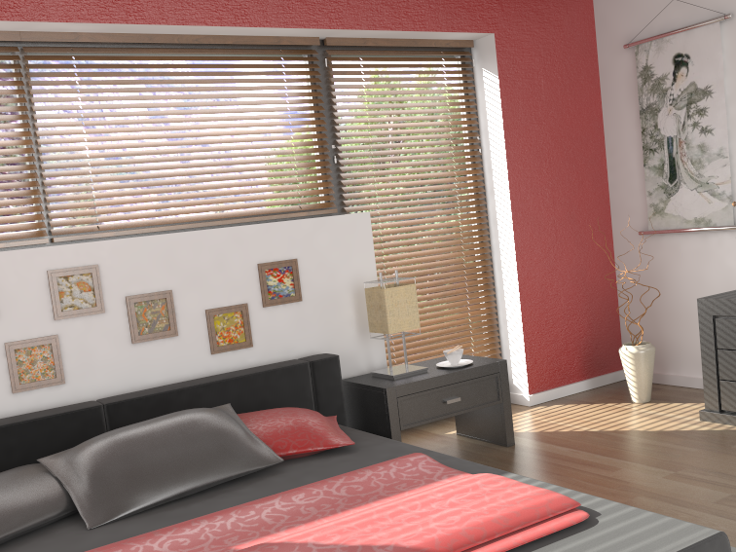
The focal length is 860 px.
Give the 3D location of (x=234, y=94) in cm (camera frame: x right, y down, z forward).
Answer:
(-64, -87, 419)

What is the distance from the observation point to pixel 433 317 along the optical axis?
4.78 m

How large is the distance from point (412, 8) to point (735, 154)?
6.08 feet

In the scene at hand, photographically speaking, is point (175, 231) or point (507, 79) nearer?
point (175, 231)

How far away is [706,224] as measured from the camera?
4708 millimetres

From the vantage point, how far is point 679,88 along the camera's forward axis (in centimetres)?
475

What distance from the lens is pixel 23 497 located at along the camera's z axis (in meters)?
2.72

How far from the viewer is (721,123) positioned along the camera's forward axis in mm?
4557

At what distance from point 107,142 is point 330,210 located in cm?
114

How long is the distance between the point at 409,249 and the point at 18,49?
2.14 meters

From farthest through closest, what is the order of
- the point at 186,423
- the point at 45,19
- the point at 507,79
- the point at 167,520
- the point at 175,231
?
the point at 507,79
the point at 175,231
the point at 45,19
the point at 186,423
the point at 167,520

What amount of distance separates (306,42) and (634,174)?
6.89 ft

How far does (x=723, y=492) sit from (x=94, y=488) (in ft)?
7.43

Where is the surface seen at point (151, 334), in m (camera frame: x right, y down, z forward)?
(-0.92, 0.25, 3.66)

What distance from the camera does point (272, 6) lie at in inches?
161

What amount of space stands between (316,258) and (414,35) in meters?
1.39

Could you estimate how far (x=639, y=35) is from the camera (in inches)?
195

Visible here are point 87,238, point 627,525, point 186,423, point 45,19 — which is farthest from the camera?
point 87,238

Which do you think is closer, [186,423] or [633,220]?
[186,423]

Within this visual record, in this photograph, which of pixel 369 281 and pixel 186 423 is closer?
pixel 186 423

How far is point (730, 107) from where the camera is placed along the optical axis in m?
4.52

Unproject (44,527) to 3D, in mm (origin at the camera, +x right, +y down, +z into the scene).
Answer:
(-1033, 801, 2737)

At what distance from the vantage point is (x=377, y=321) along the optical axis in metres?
4.03
